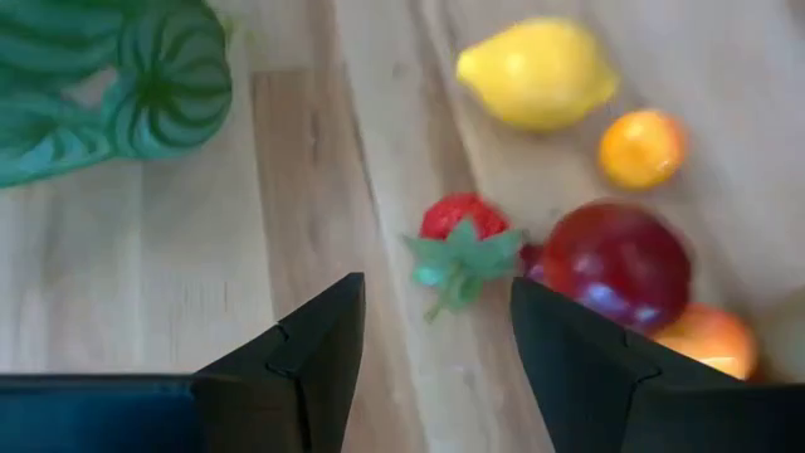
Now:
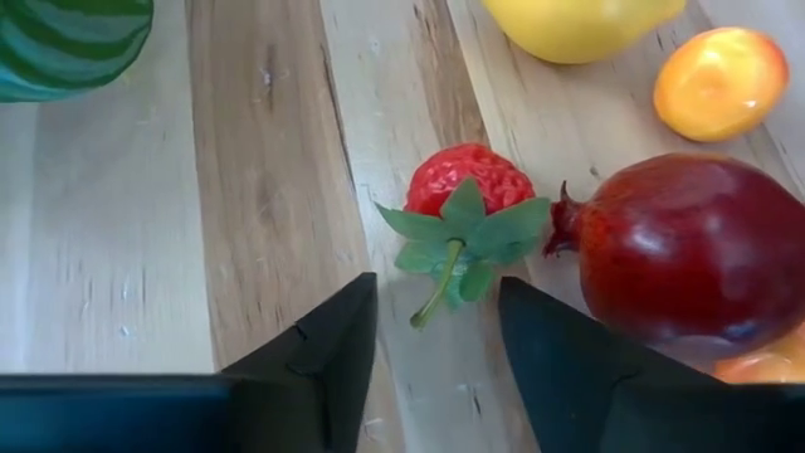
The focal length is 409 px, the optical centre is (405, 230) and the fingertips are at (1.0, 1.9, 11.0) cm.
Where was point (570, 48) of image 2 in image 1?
[536, 124]
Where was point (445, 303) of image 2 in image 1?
[448, 304]
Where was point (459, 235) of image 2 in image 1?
[459, 256]
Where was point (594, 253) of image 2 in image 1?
[550, 271]
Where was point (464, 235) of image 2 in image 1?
[462, 256]
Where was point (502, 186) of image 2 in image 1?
[489, 223]
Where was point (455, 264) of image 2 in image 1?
[456, 277]
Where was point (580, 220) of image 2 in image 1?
[541, 249]
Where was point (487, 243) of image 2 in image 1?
[479, 261]
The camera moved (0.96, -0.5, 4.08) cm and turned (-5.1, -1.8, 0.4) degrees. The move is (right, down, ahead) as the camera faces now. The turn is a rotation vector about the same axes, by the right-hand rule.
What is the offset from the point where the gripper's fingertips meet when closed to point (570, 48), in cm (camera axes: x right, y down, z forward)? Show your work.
Same point in image 1: (536, 124)
Lens distortion: small
With the camera's turn undone = (536, 124) rotated by (5.1, 1.8, -0.4) degrees = (553, 82)
Parallax in y = 82 - 48 = 34 px
Pixels from centre = 82 - 230 = -148 px
Depth = (focal length * move down - pixels from centre * move ahead) / parallax = (409 * (-0.5) - (-148) * 4.08) / 34 = (-204.5 - (-603.84)) / 34 = 399.34 / 34 = 11.7 cm
Right of the camera = (x - centre x) * depth / focal length = (570 - 405) * 11.7 / 409 = 4.7 cm
Down from the camera = (y - centre y) * depth / focal length = (48 - 230) * 11.7 / 409 = -5.2 cm
Offset = (right, down, depth) - fingertips = (4.7, -5.2, 11.7) - (1.0, 1.9, 11.0) = (3.7, -7.1, 0.7) cm
Between the fingers? no
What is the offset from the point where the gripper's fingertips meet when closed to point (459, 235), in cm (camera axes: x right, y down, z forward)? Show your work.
Same point in image 1: (459, 256)
Lens distortion: small
With the camera's turn undone = (459, 256) rotated by (5.1, 1.8, -0.4) degrees = (472, 219)
Parallax in y = 219 - 235 = -16 px
Pixels from centre = 219 - 230 = -11 px
Depth = (focal length * move down - pixels from centre * move ahead) / parallax = (409 * (-0.5) - (-11) * 4.08) / (-16) = (-204.5 - (-44.88)) / (-16) = -159.62 / (-16) = 10.0 cm
Right of the camera = (x - centre x) * depth / focal length = (459 - 405) * 10.0 / 409 = 1.3 cm
Down from the camera = (y - centre y) * depth / focal length = (235 - 230) * 10.0 / 409 = 0.1 cm
Offset = (right, down, depth) - fingertips = (1.3, 0.1, 10.0) - (1.0, 1.9, 11.0) = (0.3, -1.8, -1.0) cm
Between the fingers? no
